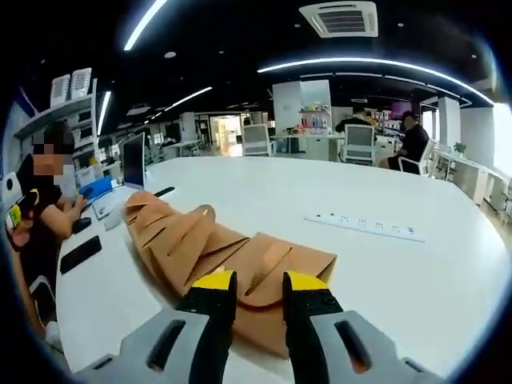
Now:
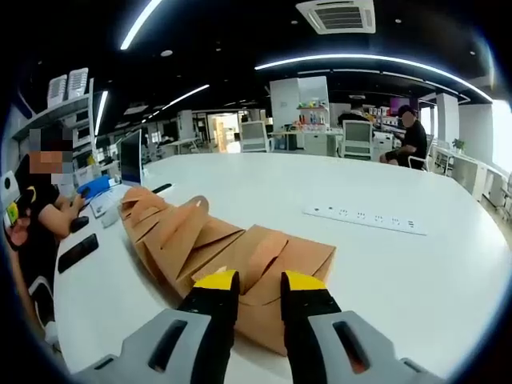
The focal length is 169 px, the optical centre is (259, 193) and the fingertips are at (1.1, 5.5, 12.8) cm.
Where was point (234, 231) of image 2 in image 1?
[239, 239]
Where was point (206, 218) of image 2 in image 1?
[212, 226]
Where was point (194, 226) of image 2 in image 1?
[201, 233]
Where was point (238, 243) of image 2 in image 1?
[242, 250]
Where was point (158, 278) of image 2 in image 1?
[164, 283]
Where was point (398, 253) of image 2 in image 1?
[398, 259]
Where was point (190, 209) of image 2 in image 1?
[197, 217]
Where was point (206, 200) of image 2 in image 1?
[212, 209]
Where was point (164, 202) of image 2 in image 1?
[169, 208]
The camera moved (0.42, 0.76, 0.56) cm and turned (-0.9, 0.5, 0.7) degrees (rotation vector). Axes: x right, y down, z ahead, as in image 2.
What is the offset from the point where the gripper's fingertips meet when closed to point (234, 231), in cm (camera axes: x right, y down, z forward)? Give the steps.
Same point in image 1: (239, 239)
Lens distortion: small
Corrected for the turn = (239, 239) rotated by (0.9, -0.5, -0.7) degrees = (238, 236)
Parallax in y = 236 − 231 = 5 px, too small to triangulate
Estimated depth ≈ 17.6 cm
Right of the camera ≈ -2.7 cm
Down from the camera ≈ 4.1 cm
Offset = (right, down, depth) − fingertips = (-2.7, 4.1, 17.6) − (1.1, 5.5, 12.8) = (-3.8, -1.4, 4.8) cm
Is that point where the fingertips would close? no
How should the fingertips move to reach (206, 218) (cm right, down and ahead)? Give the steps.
Same point in image 1: (212, 226)
Lens distortion: small
Corrected for the turn = (212, 226) rotated by (0.9, -0.5, -0.7) degrees = (211, 224)
Parallax in y = 224 − 218 = 6 px, too small to triangulate
Estimated depth ≈ 16.1 cm
Right of the camera ≈ -5.3 cm
Down from the camera ≈ 2.6 cm
Offset = (right, down, depth) − fingertips = (-5.3, 2.6, 16.1) − (1.1, 5.5, 12.8) = (-6.4, -2.9, 3.3) cm
Is that point where the fingertips would close? no
